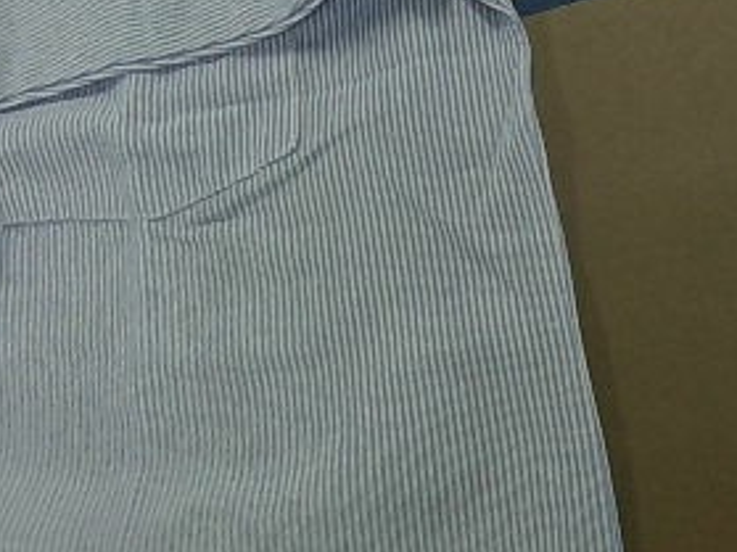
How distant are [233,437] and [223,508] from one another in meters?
0.02

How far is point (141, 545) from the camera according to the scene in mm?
396

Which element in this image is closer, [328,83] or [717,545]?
[717,545]

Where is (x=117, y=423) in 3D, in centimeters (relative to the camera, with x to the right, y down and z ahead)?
(-8.0, 4.7, 41.3)

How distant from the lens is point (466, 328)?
0.39 m

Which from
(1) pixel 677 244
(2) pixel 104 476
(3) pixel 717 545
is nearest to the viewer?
(3) pixel 717 545

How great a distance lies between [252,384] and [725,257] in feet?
0.51

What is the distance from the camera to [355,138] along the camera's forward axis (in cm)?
41.5

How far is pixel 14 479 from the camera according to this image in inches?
16.41

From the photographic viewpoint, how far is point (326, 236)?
1.348ft

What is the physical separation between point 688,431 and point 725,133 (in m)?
0.10

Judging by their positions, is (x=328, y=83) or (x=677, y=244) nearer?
(x=677, y=244)

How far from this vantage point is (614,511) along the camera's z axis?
0.35 meters

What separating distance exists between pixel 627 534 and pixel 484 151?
0.429ft

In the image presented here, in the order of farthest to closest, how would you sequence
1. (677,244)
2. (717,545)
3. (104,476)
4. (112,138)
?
(112,138), (104,476), (677,244), (717,545)

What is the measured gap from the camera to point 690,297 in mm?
370

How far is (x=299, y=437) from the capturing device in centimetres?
39.3

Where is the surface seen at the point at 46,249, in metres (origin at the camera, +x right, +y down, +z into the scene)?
(-0.111, -0.010, 0.439)

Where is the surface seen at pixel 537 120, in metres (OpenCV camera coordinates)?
(0.056, -0.052, 0.399)

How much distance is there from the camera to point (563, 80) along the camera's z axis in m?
0.40

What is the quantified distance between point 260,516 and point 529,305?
0.345 feet

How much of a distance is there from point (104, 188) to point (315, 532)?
145 millimetres

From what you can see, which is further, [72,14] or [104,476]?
[72,14]
